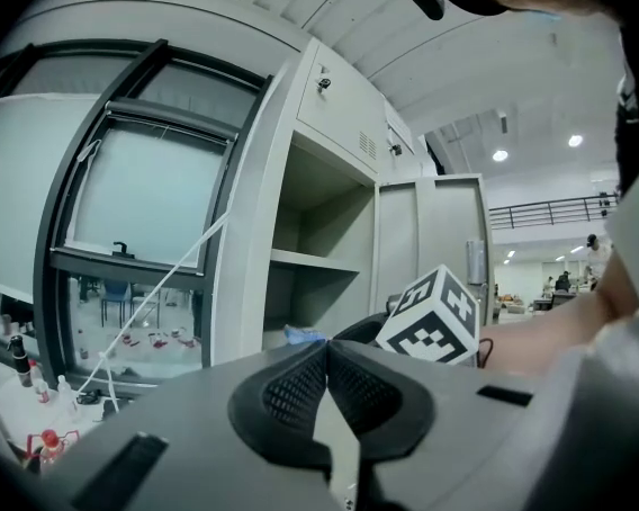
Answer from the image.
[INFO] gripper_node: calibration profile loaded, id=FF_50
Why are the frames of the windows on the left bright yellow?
They aren't yellow; the window frames are dark.
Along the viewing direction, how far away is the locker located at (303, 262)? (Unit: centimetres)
Somewhere near 33.0 cm.
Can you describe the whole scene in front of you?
A black two-fingered gripper is in the foreground, facing a pale metal cabinet with an open door and a shelf inside. A cube with black-and-white marker patterns sits near the gripper, and a person's arm is on the right. On the left are dark-framed windows and a white surface with bottles, and a bright indoor space with a railing is visible in the background.
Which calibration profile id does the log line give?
FF_50
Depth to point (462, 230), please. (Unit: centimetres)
About 29.5 cm from the camera.
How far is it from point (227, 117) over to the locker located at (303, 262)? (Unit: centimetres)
Straight line: 127.9 cm.
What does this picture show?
It shows a black gripper in front of an open pale metal cabinet, with a black-and-white patterned cube and a person's arm to the right.
